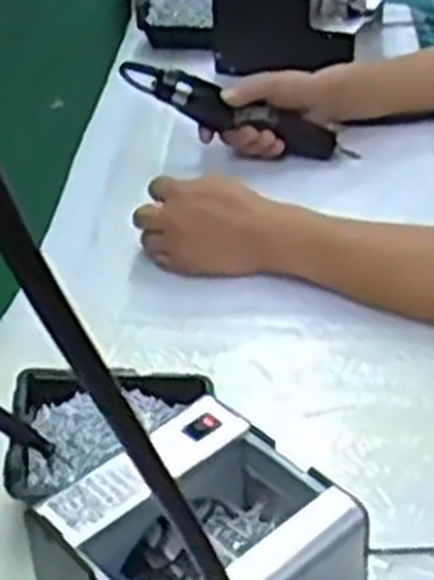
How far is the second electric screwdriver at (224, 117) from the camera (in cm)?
113.3
